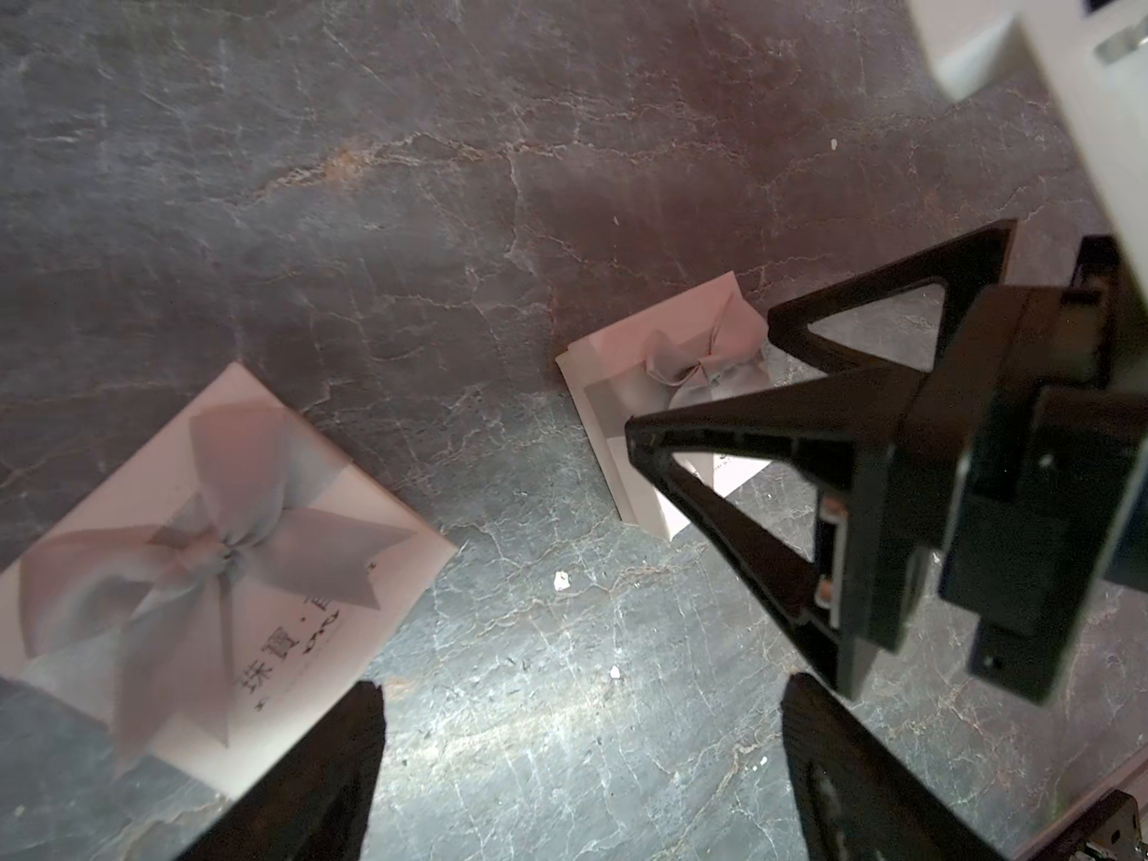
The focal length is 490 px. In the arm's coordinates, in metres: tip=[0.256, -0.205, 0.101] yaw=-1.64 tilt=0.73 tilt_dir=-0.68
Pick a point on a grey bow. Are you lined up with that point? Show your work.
Grey bow: at (146, 581)
Where the gripper would land if lowered vertically: (469, 603)
Offset right in the picture ≈ -0.082 m
Offset up in the picture ≈ 0.020 m
Picture right, in the arm's axes = (cos(yaw), sin(yaw)) = (cos(-1.64), sin(-1.64)) = (-0.069, -0.998)
Picture up, in the arm's axes = (-sin(yaw), cos(yaw)) = (0.998, -0.069)
Move = offset right × picture right + offset up × picture up = -0.082 × (-0.069, -0.998) + 0.020 × (0.998, -0.069) = (0.026, 0.080) m
Goal = tip + move = (0.256, -0.205) + (0.026, 0.080) = (0.282, -0.125) m
Length of the move = √(0.026² + 0.080²) = 0.084 m
Lined up (within 0.02 m)? 0.084 ≥ 0.02, so no
